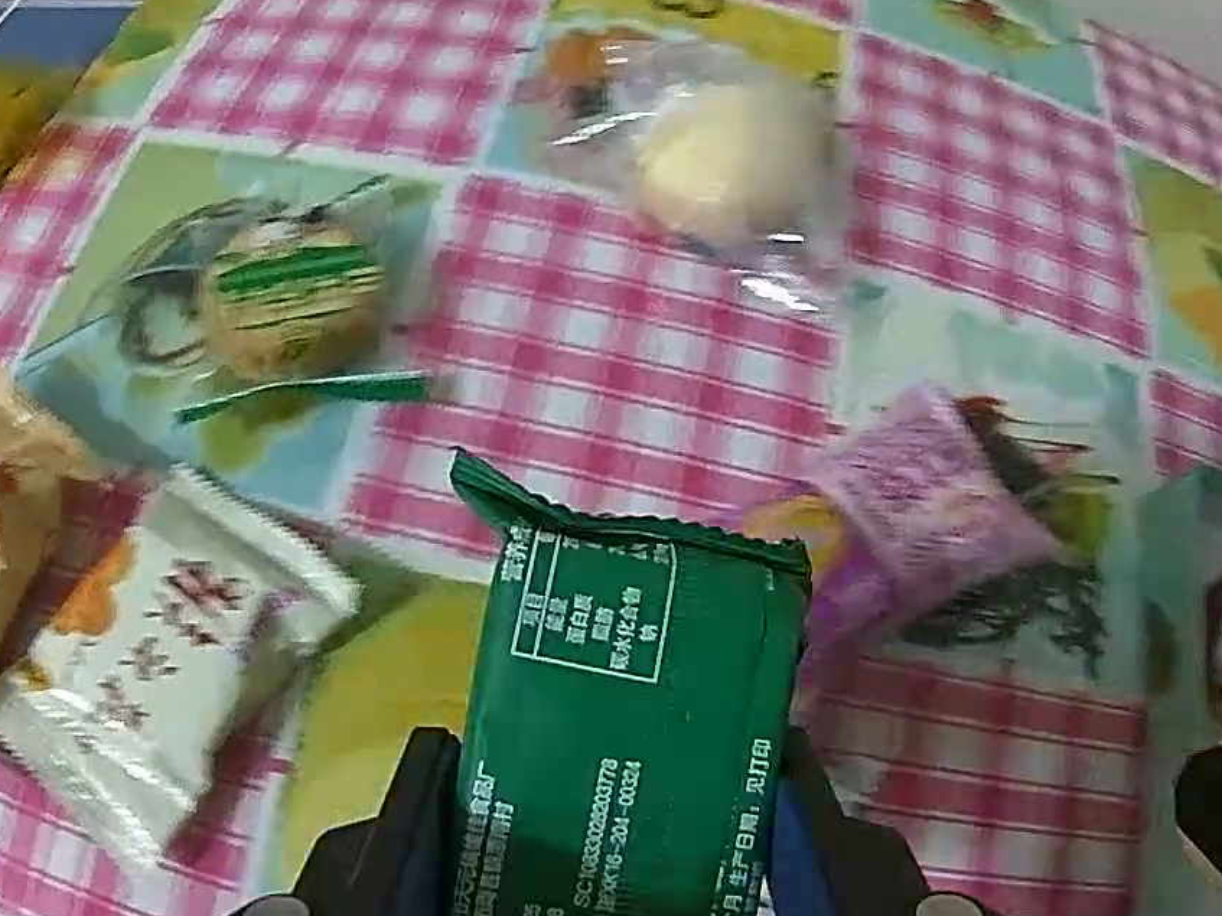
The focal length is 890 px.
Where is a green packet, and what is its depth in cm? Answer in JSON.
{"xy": [641, 651], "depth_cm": 10.8}
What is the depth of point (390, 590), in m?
0.219
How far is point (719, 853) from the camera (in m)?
0.101
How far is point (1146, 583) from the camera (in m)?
0.243
